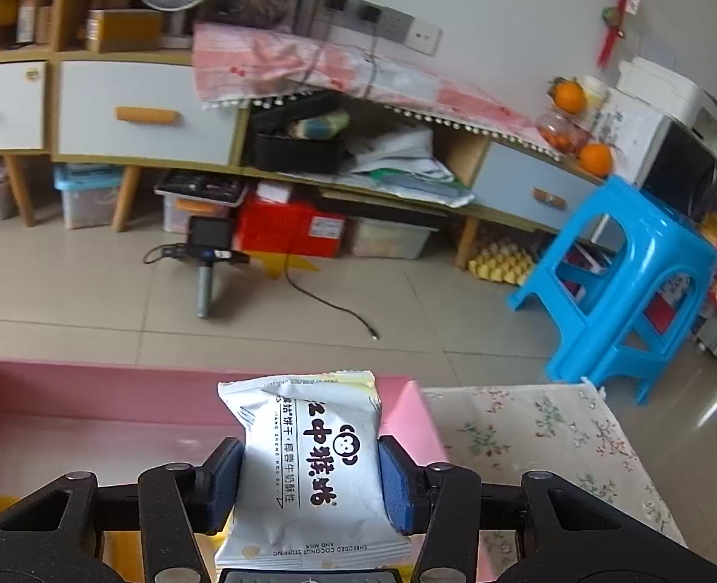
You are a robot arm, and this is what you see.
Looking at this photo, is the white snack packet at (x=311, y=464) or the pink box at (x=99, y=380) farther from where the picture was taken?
pink box
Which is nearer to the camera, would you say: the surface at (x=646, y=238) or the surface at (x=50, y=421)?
surface at (x=50, y=421)
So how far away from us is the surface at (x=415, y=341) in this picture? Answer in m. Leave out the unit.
0.937
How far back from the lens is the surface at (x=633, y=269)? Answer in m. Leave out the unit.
0.846
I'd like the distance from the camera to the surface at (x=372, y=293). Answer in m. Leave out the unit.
1.022
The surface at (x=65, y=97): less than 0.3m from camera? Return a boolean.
False
